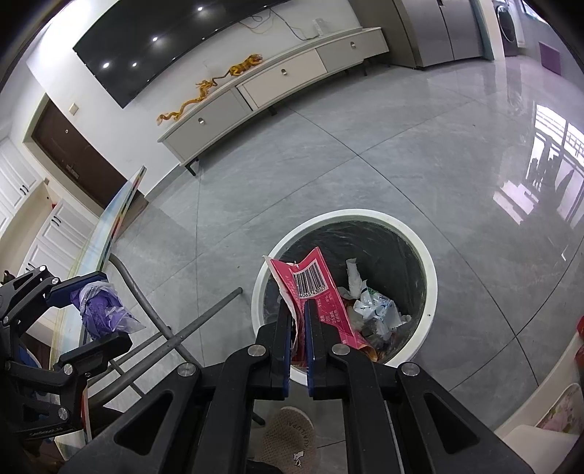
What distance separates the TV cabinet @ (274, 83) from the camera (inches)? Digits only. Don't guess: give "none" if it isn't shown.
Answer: 47.0
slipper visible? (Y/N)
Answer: Y
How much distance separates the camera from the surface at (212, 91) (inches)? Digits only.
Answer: 48.8
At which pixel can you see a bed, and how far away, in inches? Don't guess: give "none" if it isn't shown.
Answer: none
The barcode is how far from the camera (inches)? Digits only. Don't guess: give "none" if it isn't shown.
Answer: 5.1
